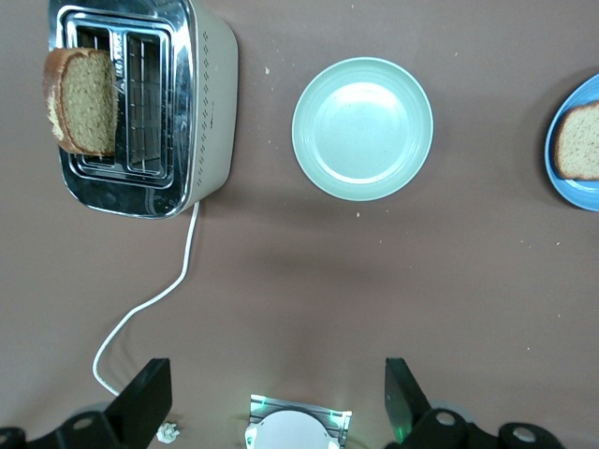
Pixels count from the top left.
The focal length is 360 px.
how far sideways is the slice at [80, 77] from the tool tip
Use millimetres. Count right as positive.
-207
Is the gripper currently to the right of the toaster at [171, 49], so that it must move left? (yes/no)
Yes
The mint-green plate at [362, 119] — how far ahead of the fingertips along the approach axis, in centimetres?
38
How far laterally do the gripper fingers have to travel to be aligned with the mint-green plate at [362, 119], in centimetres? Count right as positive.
10
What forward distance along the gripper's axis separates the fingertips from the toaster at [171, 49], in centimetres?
21
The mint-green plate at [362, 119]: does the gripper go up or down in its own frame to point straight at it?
up
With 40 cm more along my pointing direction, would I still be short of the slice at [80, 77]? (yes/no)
No
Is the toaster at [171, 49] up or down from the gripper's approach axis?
up
